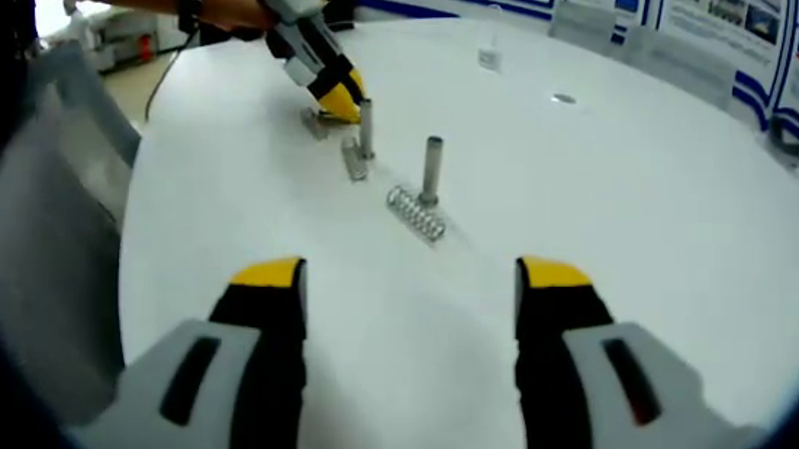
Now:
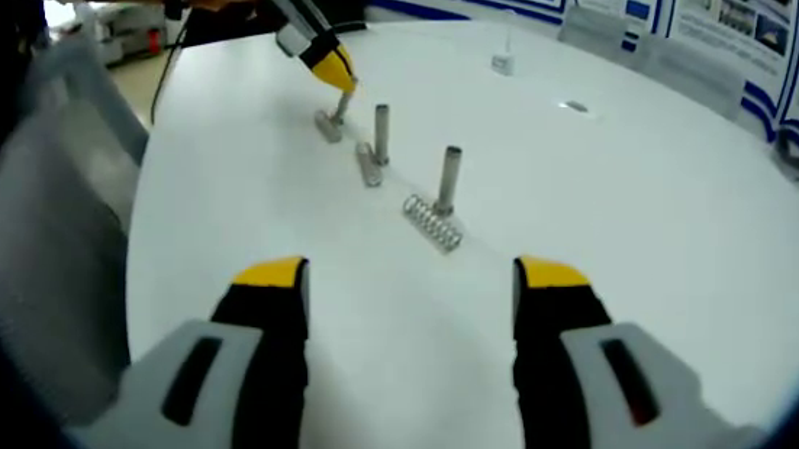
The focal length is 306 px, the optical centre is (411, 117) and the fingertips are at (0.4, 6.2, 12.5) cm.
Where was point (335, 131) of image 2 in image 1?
[322, 128]
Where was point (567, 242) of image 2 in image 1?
[555, 233]
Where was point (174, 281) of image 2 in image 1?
[169, 277]
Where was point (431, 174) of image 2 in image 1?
[415, 166]
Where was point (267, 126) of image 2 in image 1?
[257, 125]
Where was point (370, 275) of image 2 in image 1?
[357, 267]
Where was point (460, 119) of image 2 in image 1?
[448, 114]
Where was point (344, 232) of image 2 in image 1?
[334, 227]
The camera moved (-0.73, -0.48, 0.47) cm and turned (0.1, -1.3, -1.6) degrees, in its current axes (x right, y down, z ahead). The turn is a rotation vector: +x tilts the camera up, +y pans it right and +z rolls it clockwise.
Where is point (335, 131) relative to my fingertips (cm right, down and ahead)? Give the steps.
Same point in image 1: (322, 128)
Lens distortion: small
With the camera's turn undone = (322, 128) rotated by (-0.1, 1.3, 1.6) degrees = (329, 126)
Disparity in x = 329 - 335 = -6 px, too small to triangulate
Depth ≈ 31.1 cm
Right of the camera ≈ -7.9 cm
Down from the camera ≈ 1.5 cm
From the fingertips = (right, down, depth) - fingertips = (-7.9, 1.5, 31.1) - (0.4, 6.2, 12.5) = (-8.3, -4.7, 18.6) cm
If I closed now, would that point be between the fingertips? no
